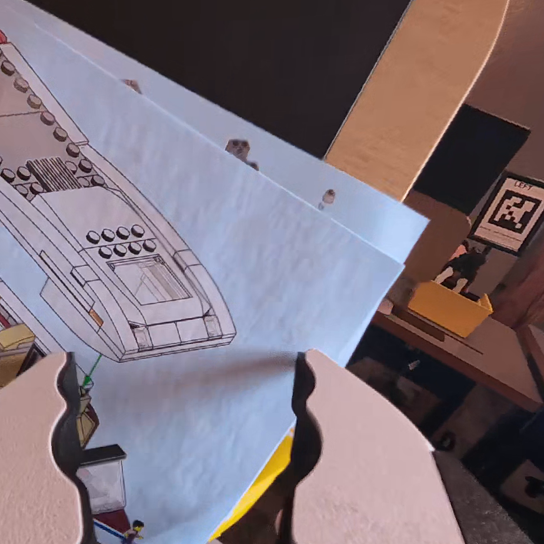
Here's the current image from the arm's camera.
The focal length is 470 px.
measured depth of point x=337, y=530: 7.0 centimeters
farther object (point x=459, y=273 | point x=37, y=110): point x=459, y=273
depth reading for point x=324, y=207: 14.5 centimeters
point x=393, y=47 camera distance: 15.1 centimeters
